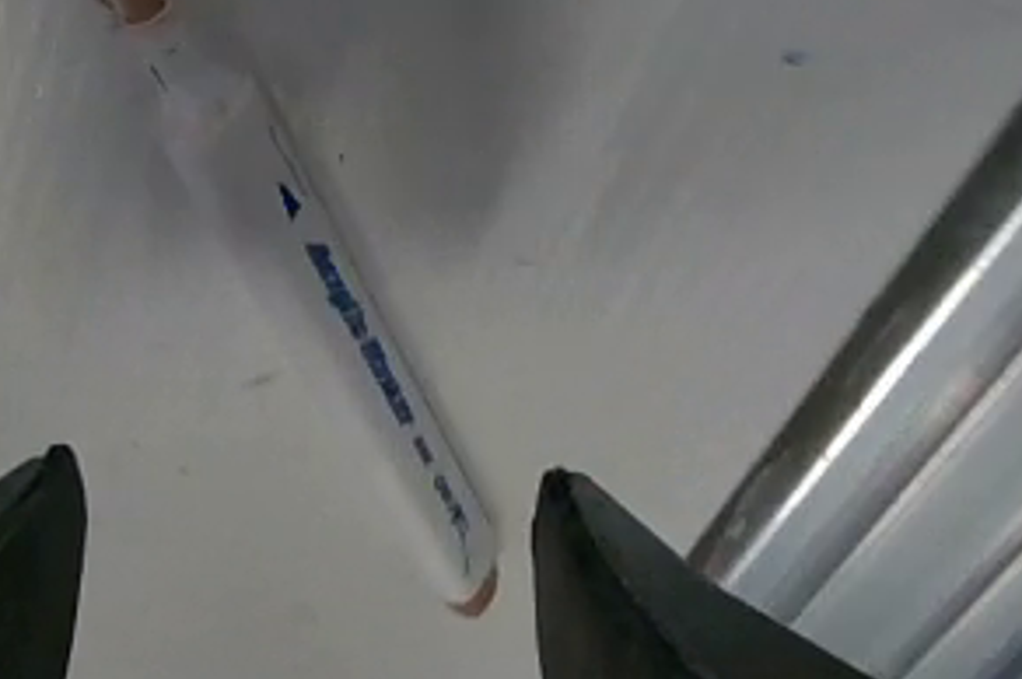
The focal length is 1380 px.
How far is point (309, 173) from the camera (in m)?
0.167
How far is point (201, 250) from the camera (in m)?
0.172
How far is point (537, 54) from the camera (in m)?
0.159
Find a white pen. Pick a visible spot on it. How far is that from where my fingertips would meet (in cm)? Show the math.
Where the fingertips would meet: at (307, 494), depth ≈ 14.9 cm
White pen: at (232, 148), depth ≈ 16.3 cm
Forward = object depth − fingertip depth = 16.3 − 14.9 = 1.4 cm
Right of the fingertips ≈ -0.9 cm
Down from the fingertips ≈ -3.9 cm
Straight-line distance = √(forward² + right² + down²) = √(1.4² + (-0.9)² + (-3.9)²) = 4.2 cm
